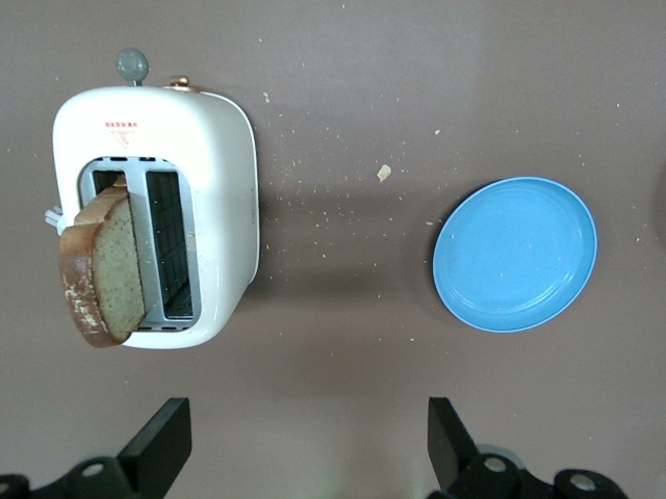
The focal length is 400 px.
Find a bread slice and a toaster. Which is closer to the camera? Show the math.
Bread slice: pixel (98, 246), depth ≈ 26.9 cm
Toaster: pixel (179, 140), depth ≈ 30.2 cm
Depths: 26.9 < 30.2
Answer: bread slice
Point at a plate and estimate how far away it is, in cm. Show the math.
Position in the image: (514, 259)
Edge pixels: (454, 314), (575, 194)
Size in pixels = √((575 − 454)² + (314 − 194)²) = 170 px
Actual size ≈ 19.8 cm
Depth = focal length × actual size ÷ size in pixels = 400 × 19.8 ÷ 170 = 46.6 cm
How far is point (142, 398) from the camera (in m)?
0.57
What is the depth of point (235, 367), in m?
0.55
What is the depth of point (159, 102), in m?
0.30
